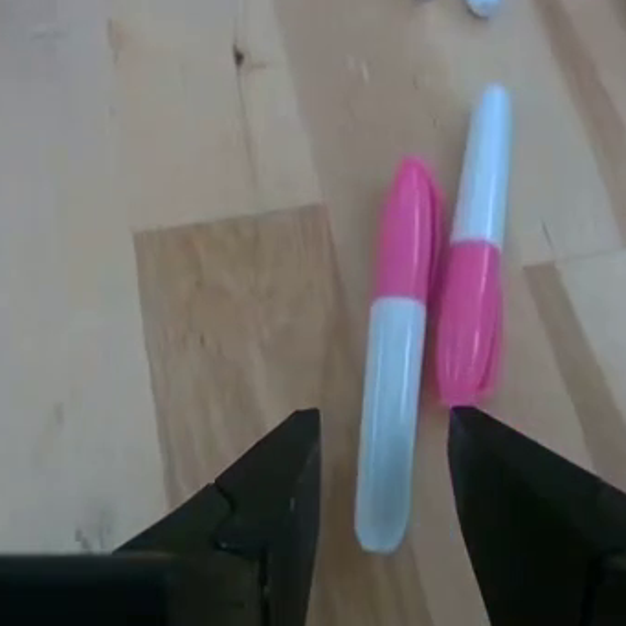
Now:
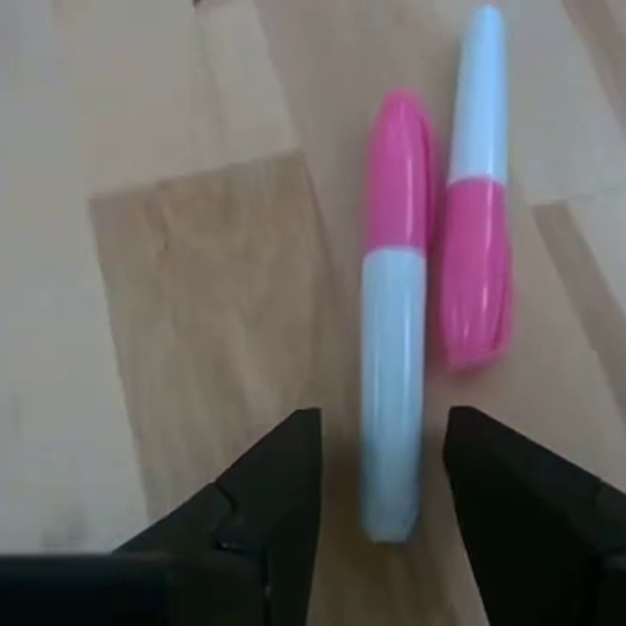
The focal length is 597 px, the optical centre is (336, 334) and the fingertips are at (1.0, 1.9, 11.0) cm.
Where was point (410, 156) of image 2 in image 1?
[418, 217]
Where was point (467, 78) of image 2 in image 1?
[473, 151]
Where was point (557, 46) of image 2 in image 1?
[556, 125]
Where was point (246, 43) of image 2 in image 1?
[281, 106]
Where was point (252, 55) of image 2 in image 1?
[285, 118]
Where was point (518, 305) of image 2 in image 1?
[505, 353]
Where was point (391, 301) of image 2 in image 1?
[394, 343]
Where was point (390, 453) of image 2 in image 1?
[384, 473]
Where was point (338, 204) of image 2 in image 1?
[352, 254]
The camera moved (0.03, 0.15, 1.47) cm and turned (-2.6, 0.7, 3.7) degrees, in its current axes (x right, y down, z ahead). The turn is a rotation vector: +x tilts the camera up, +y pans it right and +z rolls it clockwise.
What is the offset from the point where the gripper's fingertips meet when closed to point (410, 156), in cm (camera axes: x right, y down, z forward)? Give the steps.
Match in image 1: (418, 217)
Lens distortion: small
With the camera's turn undone = (418, 217) rotated by (2.6, -0.7, -3.7) degrees = (403, 184)
Shift in y = 184 - 156 = 28 px
Pixels from centre = 184 - 334 = -150 px
Depth = (focal length * move down - pixels from centre * move ahead) / shift = (597 * 0.15 - (-150) * 1.47) / 28 = (89.55 - (-220.5)) / 28 = 310.05 / 28 = 11.1 cm
Right of the camera = (x - centre x) * depth / focal length = (410 - 336) * 11.1 / 597 = 1.4 cm
Down from the camera = (y - centre y) * depth / focal length = (156 - 334) * 11.1 / 597 = -3.3 cm
From the fingertips = (right, down, depth) - fingertips = (1.4, -3.3, 11.1) - (1.0, 1.9, 11.0) = (0.4, -5.2, 0.1) cm
Would closing now pinch that exact spot? no
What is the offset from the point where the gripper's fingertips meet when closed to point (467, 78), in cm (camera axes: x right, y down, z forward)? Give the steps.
Match in image 1: (473, 151)
Lens distortion: small
With the camera's turn undone = (473, 151) rotated by (2.6, -0.7, -3.7) degrees = (454, 113)
Shift in y = 113 - 78 = 35 px
Pixels from centre = 113 - 334 = -221 px
Depth = (focal length * move down - pixels from centre * move ahead) / shift = (597 * 0.15 - (-221) * 1.47) / 35 = (89.55 - (-324.87)) / 35 = 414.42 / 35 = 11.8 cm
Right of the camera = (x - centre x) * depth / focal length = (467 - 336) * 11.8 / 597 = 2.6 cm
Down from the camera = (y - centre y) * depth / focal length = (78 - 334) * 11.8 / 597 = -5.1 cm
From the fingertips = (right, down, depth) - fingertips = (2.6, -5.1, 11.8) - (1.0, 1.9, 11.0) = (1.6, -7.0, 0.8) cm
Would closing now pinch that exact spot? no
